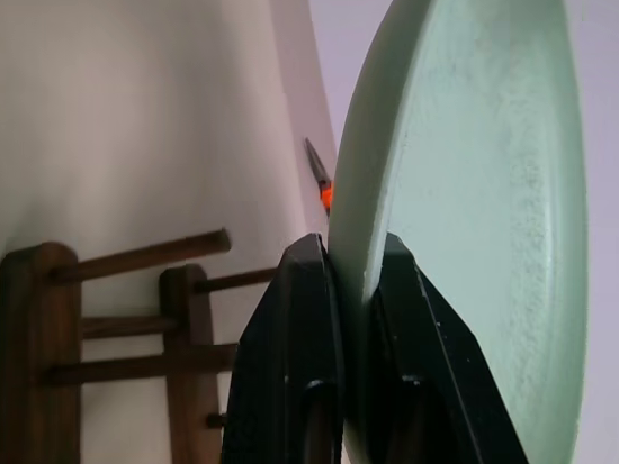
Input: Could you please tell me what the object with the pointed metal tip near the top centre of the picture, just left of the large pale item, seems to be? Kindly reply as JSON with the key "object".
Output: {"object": "pointed tool with an orange handle, possibly scissors or snips"}
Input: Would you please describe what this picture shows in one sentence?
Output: A black gripper holds a pale greenish-white plate by its edge, with a dark wooden rack to the left and a pointed tool with an orange handle lying on a pale surface behind.
Input: Work out whether the dish rack at [41, 365] or the surface at [149, 296] is the more distant one. Answer in a sentence.
Output: When the dish rack at [41, 365] and the surface at [149, 296] are compared by camera distance, the farther is the surface at [149, 296].
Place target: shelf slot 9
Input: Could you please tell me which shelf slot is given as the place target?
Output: Shelf slot 9
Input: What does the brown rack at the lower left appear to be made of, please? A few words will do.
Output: Dark brown wood
